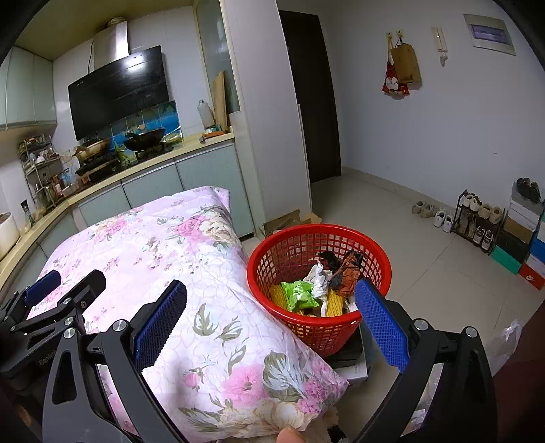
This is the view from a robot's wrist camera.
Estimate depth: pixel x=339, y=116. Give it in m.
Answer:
Approx. 2.081 meters
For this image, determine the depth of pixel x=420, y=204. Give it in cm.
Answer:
Approx. 142.7 centimeters
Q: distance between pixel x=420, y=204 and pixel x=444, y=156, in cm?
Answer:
Approx. 46.7 centimeters
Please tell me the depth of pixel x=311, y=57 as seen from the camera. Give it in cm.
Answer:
Approx. 166.2 centimeters
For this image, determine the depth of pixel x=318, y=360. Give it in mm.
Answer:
Approx. 204 millimeters
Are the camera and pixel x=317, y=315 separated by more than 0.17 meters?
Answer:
Yes
